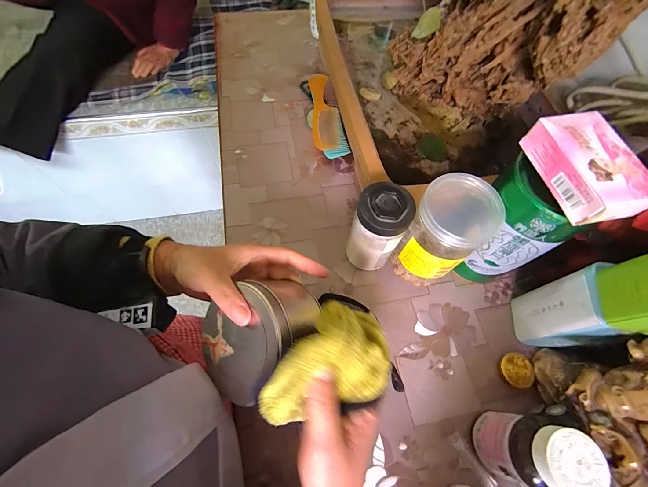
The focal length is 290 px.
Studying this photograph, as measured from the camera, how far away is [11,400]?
158 millimetres

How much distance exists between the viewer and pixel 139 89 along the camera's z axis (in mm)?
950

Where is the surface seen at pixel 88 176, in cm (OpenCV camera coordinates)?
(-89.8, -25.4, 111.4)

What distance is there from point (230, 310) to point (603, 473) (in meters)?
0.33

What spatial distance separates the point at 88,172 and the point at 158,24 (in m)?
0.58

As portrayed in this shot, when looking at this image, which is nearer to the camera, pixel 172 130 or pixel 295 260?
pixel 295 260

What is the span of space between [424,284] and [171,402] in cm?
33.5

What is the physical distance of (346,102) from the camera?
46.3 cm

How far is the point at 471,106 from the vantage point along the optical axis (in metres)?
0.45

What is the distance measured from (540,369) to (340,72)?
0.52m

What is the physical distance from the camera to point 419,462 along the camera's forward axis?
1.086ft

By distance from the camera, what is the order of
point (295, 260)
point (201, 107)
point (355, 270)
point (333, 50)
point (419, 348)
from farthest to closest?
point (201, 107) > point (333, 50) > point (355, 270) > point (419, 348) > point (295, 260)

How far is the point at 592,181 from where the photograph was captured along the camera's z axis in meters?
0.25

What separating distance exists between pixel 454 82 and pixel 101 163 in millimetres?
1210

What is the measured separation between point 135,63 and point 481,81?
1076 mm

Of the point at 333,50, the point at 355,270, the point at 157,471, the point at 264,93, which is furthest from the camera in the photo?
the point at 264,93

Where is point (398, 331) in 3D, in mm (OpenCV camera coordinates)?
(101, 118, 393)

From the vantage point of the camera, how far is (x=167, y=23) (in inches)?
39.13

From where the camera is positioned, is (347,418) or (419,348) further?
(419,348)

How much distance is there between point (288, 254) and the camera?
304 millimetres

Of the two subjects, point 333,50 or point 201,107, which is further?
point 201,107

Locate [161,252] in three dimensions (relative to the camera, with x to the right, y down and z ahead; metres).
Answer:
(-0.165, 0.009, 0.298)

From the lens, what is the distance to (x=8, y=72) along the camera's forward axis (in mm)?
878
